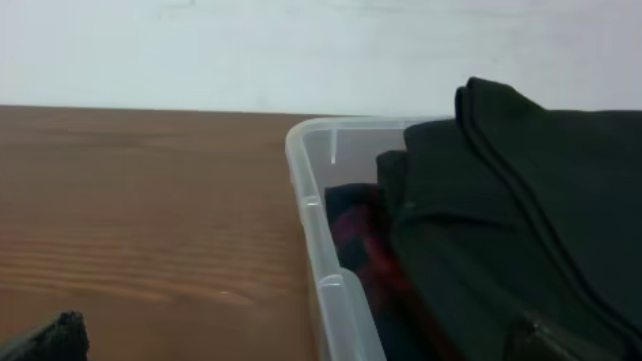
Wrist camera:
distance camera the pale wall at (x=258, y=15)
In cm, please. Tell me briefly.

The camera sees the pale wall at (x=258, y=15) at a depth of 54.9 cm.

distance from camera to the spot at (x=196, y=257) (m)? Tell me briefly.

Along the camera's viewing axis, the spot at (x=196, y=257) is 0.360 m out.

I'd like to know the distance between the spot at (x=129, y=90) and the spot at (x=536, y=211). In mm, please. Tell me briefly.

Measured point to point, the spot at (x=129, y=90) and the spot at (x=536, y=211) are 556 mm apart.

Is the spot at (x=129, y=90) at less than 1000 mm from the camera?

Yes

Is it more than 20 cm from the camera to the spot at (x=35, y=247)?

Yes

